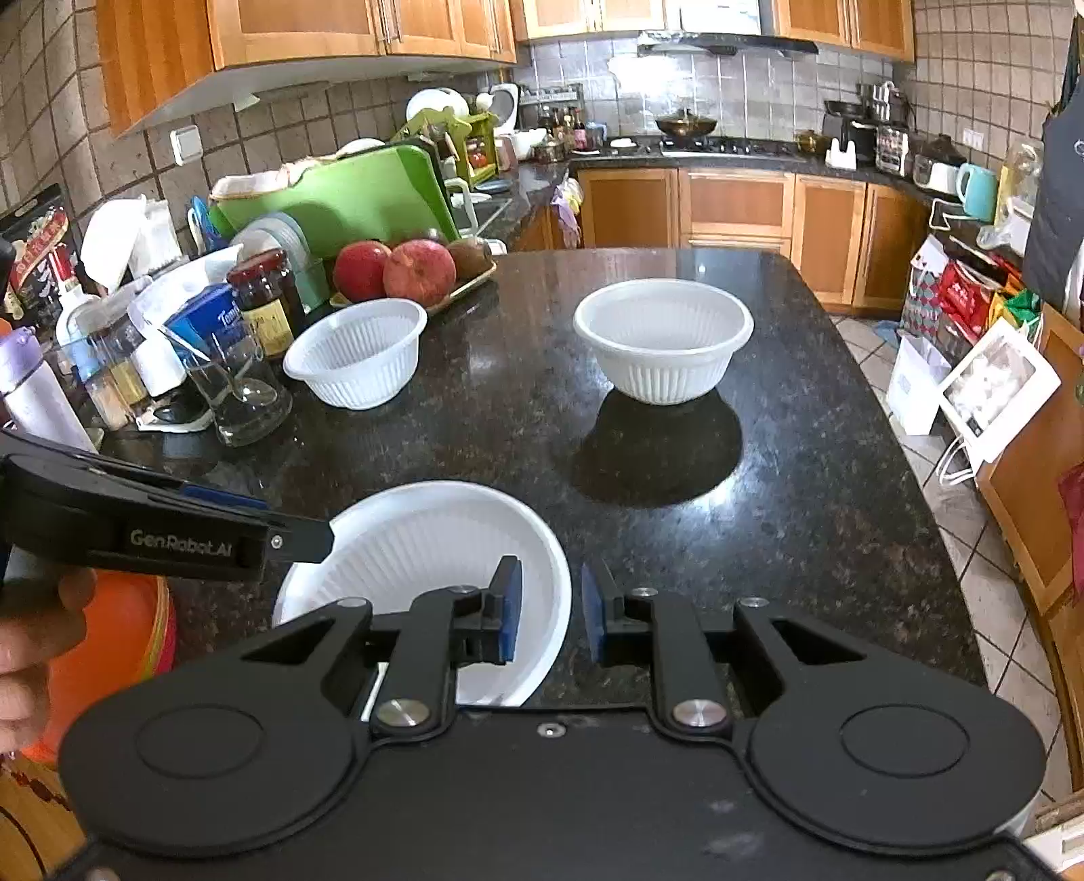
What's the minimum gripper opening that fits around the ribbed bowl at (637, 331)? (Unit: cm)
about 10.7 cm
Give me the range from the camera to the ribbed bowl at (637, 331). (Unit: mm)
about 403 mm
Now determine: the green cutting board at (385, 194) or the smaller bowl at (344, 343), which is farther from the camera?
the green cutting board
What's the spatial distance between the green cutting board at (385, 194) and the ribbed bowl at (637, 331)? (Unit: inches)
about 17.9 in
